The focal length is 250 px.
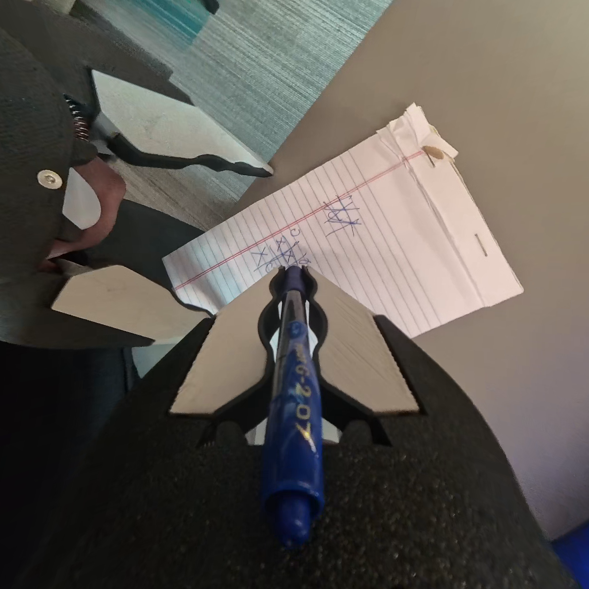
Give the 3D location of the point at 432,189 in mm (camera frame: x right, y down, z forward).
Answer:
(87, -66, 155)

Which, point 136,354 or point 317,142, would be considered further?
point 136,354

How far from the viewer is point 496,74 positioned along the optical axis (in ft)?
0.490

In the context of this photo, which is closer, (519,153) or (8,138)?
(8,138)

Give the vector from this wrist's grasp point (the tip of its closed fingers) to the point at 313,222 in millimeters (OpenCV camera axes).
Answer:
(14, -35, 16)

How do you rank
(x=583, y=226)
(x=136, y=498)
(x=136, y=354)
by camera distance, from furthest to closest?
(x=136, y=354), (x=583, y=226), (x=136, y=498)

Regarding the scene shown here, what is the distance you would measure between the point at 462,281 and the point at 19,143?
205 mm

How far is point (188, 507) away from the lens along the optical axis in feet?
0.144

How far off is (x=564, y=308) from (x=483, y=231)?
6.3cm

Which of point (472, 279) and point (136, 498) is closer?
point (136, 498)

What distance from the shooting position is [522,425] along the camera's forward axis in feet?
0.485

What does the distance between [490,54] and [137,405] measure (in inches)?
9.90

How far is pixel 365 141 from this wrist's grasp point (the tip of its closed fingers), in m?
0.099

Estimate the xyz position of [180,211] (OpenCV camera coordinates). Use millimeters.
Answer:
(-473, -343, 1025)

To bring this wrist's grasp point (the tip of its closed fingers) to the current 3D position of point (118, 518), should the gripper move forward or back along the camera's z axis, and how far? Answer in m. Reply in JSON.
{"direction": "back", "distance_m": 0.110}

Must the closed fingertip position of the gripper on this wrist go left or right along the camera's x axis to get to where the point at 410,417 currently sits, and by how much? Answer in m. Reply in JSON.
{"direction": "right", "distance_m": 0.030}

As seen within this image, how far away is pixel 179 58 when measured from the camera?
3.329ft

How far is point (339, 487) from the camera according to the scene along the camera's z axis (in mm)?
47

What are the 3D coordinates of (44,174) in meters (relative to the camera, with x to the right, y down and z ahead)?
(-0.080, -0.038, 0.079)

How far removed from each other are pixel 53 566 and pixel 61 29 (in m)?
0.143

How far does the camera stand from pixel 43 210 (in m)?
0.080

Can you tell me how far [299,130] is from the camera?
172mm

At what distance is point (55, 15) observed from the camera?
0.080 meters

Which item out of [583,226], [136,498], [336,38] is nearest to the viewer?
[136,498]

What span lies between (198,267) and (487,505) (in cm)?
18.4

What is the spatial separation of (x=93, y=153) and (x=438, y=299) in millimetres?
185

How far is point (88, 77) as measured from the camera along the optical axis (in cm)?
8.8
